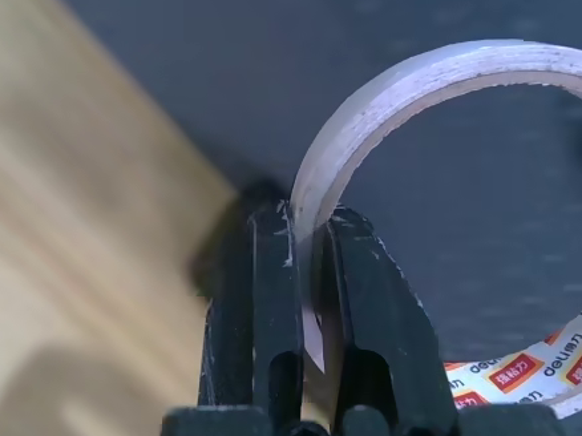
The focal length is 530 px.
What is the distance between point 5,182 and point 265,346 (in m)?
0.185

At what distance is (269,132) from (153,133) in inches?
2.59

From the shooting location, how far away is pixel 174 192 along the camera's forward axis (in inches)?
11.32

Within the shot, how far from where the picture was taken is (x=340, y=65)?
0.860ft

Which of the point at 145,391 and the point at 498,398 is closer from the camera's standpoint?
the point at 498,398

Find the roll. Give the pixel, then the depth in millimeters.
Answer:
(468,60), 99 millimeters

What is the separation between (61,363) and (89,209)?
7.2cm

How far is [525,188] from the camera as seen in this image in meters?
0.277

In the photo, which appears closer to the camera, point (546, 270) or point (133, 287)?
point (133, 287)

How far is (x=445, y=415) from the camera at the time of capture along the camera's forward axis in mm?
69

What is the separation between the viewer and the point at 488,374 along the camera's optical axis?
156 mm

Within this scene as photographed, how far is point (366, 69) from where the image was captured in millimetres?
260

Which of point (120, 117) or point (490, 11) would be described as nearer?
point (490, 11)

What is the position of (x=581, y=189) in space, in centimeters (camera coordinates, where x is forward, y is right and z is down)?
(27.0, 14.5, -1.5)

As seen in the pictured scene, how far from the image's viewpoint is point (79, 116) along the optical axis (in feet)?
0.850

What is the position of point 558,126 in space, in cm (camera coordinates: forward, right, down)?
(25.4, 12.7, -4.4)

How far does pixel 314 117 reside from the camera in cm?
28.3

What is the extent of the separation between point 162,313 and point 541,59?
0.200 meters
